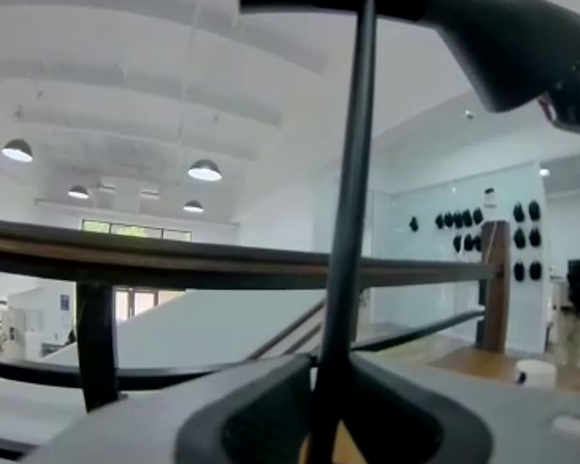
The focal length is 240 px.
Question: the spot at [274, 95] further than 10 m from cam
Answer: no

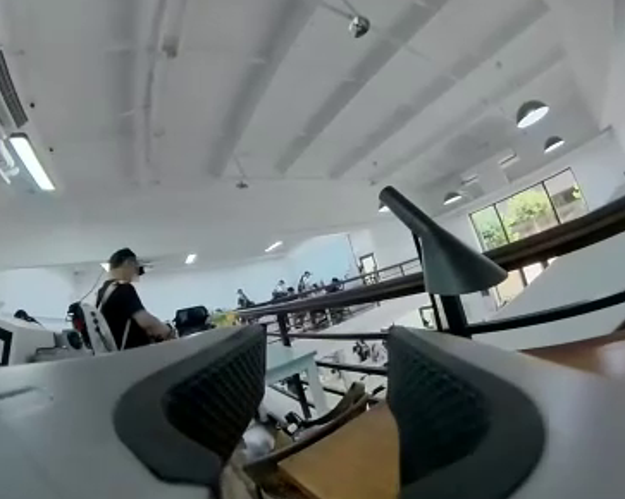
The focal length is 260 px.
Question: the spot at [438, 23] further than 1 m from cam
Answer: yes

